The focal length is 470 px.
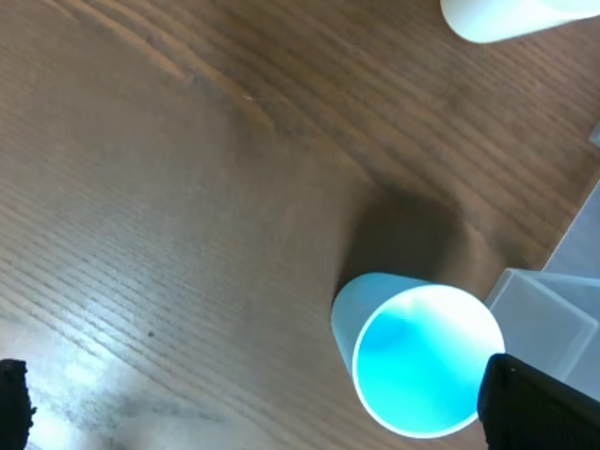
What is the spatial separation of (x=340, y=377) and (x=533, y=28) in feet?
0.778

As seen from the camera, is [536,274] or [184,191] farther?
[536,274]

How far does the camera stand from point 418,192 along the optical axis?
1.051 ft

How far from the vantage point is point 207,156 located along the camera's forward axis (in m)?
0.291

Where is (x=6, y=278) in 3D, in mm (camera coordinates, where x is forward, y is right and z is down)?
(274, -182, 34)

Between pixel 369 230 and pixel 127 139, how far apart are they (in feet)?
0.540

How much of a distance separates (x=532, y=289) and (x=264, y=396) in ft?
0.635

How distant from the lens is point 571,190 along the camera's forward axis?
1.119 ft

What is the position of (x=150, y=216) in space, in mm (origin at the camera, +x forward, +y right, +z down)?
(288, -94, -5)

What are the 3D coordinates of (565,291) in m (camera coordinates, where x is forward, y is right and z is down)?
(0.343, 0.179, 0.045)

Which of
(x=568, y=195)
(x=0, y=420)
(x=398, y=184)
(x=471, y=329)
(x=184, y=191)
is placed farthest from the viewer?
(x=568, y=195)

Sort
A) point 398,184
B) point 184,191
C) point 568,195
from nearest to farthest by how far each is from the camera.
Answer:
point 184,191 < point 398,184 < point 568,195

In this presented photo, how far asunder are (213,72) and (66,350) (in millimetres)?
198

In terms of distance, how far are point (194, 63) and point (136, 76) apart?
3.7cm

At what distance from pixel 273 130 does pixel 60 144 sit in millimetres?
131

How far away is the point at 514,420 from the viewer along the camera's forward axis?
81 millimetres

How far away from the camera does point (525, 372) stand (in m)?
0.086

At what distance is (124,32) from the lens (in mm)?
274

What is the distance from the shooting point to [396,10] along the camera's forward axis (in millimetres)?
306

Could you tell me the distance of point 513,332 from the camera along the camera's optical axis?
33.7cm

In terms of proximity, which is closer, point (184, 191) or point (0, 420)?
point (0, 420)

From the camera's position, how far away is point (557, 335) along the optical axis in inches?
13.55

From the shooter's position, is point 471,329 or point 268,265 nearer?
point 471,329
